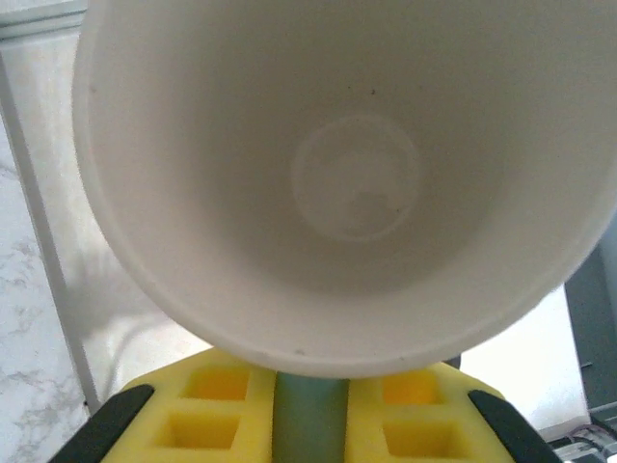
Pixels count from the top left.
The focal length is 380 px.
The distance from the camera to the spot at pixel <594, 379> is 281.5 centimetres.
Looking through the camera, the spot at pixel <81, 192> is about 66.9 centimetres away.
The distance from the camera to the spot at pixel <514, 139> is 7.7 centimetres.
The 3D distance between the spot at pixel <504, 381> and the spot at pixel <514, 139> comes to 84.7 centimetres.
